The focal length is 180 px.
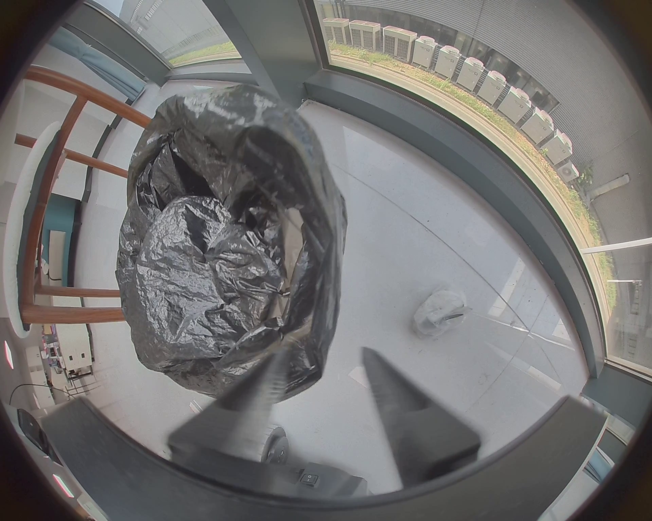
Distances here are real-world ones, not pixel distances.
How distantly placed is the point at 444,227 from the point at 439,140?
16.3cm

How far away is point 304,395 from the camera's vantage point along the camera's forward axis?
0.322 m

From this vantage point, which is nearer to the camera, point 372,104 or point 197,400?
point 372,104

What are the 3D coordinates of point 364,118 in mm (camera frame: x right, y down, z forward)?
(89, -316, 322)

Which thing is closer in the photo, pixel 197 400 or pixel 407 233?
pixel 407 233

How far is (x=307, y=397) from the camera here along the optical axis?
0.320 meters

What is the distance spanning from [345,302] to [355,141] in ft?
1.092

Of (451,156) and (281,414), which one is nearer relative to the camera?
(451,156)

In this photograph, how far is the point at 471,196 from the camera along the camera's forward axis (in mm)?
278

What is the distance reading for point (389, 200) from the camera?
1.026ft

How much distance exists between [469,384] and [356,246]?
1.263 ft

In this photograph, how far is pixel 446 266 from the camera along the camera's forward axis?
286mm

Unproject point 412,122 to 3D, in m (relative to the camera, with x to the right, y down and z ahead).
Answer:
(0.165, -0.259, 0.257)

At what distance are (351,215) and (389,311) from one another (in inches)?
7.55

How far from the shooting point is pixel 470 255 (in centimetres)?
27.6

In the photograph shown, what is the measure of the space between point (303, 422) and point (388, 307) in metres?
0.333

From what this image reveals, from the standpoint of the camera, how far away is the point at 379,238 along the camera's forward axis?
0.313 m

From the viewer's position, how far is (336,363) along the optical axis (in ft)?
1.034

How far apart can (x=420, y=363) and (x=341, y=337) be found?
165 mm

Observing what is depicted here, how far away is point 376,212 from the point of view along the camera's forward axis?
0.316 m

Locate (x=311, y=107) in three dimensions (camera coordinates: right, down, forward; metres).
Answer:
(-0.033, -0.385, 0.356)
